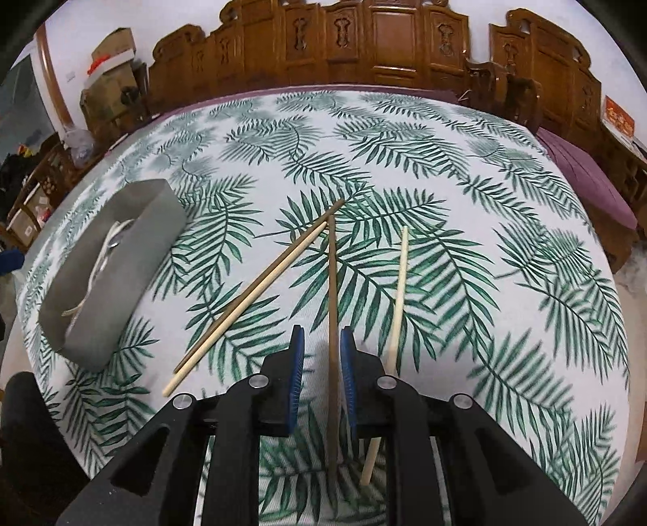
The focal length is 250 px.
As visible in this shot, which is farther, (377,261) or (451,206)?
(451,206)

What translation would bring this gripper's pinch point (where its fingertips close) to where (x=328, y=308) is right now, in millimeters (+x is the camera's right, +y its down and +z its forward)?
(3, -12, 42)

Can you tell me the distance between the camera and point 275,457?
11.6cm

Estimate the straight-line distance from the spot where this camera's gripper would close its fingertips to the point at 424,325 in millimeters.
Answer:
72

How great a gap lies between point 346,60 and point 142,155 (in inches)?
39.12

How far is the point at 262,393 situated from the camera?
0.241 ft

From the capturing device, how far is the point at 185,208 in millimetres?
264

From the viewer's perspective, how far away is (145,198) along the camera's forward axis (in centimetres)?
24.7

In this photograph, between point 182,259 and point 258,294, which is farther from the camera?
point 182,259

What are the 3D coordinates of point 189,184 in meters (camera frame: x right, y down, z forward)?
(-0.185, -0.123, 0.298)

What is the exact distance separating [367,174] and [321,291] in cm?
15.4

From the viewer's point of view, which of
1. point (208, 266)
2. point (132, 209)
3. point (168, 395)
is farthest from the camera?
point (132, 209)

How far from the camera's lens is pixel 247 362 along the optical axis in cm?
15.3

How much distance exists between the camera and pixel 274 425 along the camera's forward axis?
64 mm

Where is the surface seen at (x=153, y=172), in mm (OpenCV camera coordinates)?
(-317, -189, 360)

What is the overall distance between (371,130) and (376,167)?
0.380ft

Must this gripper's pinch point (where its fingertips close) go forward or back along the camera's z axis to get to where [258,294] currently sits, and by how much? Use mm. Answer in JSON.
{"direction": "forward", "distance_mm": 54}

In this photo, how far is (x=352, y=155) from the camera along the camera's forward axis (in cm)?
28.4

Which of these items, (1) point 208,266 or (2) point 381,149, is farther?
(2) point 381,149

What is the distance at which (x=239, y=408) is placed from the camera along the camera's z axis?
65 millimetres

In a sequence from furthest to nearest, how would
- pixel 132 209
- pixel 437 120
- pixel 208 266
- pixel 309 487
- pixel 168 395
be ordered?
pixel 437 120, pixel 132 209, pixel 208 266, pixel 168 395, pixel 309 487

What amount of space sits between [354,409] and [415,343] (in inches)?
3.66

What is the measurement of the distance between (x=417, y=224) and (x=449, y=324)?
9.6cm

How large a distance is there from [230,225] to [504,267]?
258 millimetres

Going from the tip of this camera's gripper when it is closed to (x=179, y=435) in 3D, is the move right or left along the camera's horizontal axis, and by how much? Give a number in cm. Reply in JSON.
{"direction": "left", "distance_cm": 4.1}

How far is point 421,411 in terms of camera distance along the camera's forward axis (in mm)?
63

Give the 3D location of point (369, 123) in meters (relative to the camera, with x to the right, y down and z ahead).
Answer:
(0.077, -0.242, 0.347)
